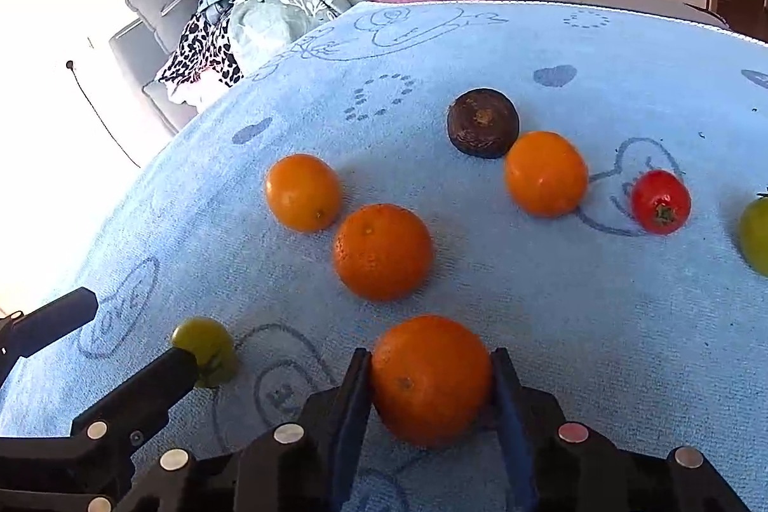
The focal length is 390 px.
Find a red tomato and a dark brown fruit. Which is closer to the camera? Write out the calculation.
Red tomato: at (661, 201), depth: about 14.1 cm
Dark brown fruit: at (483, 123), depth: about 19.7 cm
Comparison: 14.1 < 19.7
Answer: red tomato
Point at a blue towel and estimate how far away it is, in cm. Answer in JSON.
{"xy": [623, 330], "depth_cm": 13.3}
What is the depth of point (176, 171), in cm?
27.1
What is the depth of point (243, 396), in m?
0.142
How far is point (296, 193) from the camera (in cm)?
17.4
